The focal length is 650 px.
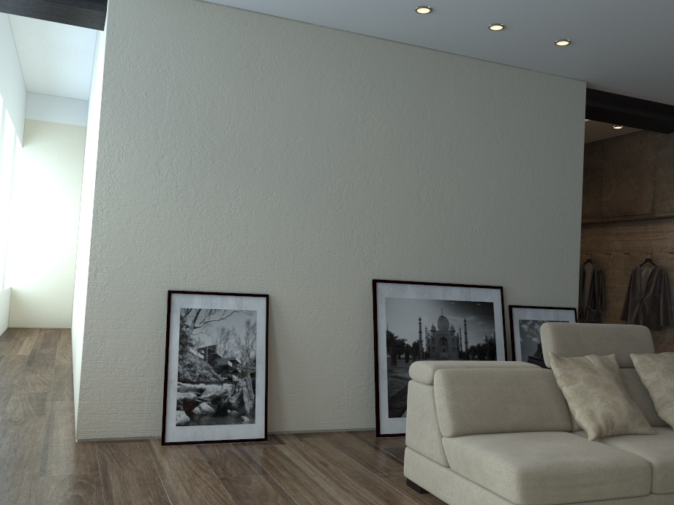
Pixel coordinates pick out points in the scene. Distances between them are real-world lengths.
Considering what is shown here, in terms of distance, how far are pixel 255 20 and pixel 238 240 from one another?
1.58 meters

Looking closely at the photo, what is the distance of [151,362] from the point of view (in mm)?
4303

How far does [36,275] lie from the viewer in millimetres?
10822

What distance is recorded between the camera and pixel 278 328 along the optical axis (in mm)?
4645

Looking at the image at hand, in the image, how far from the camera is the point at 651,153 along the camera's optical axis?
285 inches

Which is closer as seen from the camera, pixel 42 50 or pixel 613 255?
pixel 613 255

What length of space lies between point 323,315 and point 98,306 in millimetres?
1566

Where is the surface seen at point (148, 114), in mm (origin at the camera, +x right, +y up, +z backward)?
(-1263, 925, -4315)

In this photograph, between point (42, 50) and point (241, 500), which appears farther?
point (42, 50)

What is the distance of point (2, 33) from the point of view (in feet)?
23.2

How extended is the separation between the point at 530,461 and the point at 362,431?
2.16 meters

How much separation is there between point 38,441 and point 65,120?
8.23 metres

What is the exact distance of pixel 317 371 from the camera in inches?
187

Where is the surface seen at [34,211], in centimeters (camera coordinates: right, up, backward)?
(-508, 69, -1082)

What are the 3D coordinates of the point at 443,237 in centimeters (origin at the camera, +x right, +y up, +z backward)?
(84, 12, -518)

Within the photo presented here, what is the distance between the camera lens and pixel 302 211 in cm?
473

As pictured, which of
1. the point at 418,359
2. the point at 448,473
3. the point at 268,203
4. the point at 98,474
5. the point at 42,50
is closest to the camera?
the point at 448,473

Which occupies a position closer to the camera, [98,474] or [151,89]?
[98,474]

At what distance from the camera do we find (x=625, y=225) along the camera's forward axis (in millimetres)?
7661

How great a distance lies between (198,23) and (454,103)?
6.88ft

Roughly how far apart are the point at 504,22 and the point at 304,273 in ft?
7.47

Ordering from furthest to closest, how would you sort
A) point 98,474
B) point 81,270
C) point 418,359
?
point 81,270 → point 418,359 → point 98,474

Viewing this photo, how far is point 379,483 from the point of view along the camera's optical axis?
12.0 feet
